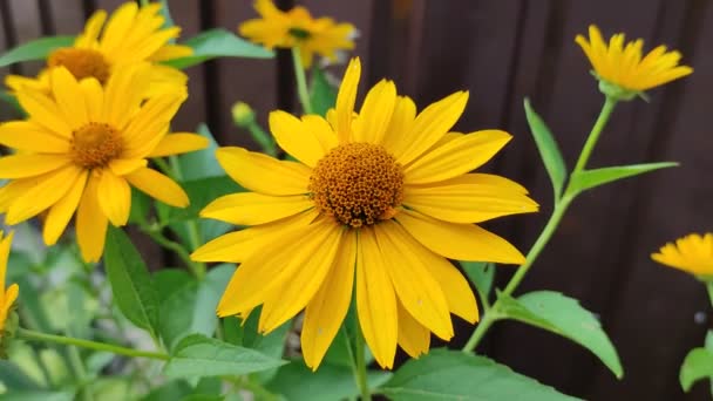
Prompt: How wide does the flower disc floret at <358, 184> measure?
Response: 19 mm.

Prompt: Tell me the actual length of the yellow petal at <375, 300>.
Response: 28 mm.

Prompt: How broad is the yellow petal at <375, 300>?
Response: 8 mm.

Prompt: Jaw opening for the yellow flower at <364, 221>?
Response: 69 mm.

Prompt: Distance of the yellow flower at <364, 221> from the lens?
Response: 223 mm.

